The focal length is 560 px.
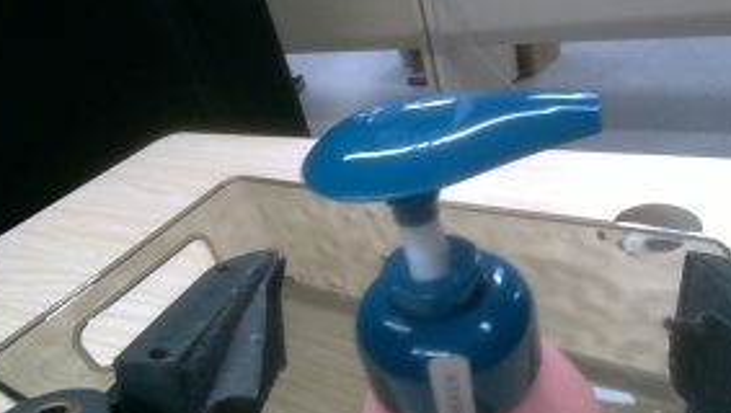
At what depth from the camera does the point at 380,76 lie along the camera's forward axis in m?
2.522

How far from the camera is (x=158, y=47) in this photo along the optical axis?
1379 millimetres

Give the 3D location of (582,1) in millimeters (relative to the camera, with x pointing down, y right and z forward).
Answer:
(-515, 545, 1388)

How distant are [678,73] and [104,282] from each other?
2067mm

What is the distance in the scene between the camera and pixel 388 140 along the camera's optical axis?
87 mm

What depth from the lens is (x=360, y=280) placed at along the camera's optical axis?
325 millimetres

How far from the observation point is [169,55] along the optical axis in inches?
55.09

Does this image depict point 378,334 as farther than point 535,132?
Yes

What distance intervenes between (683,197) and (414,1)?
4.577 ft

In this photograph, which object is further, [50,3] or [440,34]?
[440,34]

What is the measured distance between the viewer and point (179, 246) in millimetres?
310

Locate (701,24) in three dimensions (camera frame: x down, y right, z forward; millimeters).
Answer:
(-433, 795, 1276)

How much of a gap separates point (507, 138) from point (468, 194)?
32.2 centimetres

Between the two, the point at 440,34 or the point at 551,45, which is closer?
the point at 440,34

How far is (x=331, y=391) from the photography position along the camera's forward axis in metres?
0.278

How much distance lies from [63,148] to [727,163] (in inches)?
46.36

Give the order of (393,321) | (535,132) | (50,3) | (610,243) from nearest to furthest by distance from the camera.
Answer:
(535,132)
(393,321)
(610,243)
(50,3)

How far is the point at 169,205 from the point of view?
0.514 metres

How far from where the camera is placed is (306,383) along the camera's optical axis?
0.287m

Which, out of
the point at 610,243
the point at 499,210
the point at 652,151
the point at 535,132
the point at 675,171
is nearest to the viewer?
the point at 535,132

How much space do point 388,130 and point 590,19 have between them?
150.2 centimetres

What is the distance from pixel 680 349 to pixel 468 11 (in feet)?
5.201

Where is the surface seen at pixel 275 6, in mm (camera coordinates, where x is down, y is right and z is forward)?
(-648, -286, 1911)
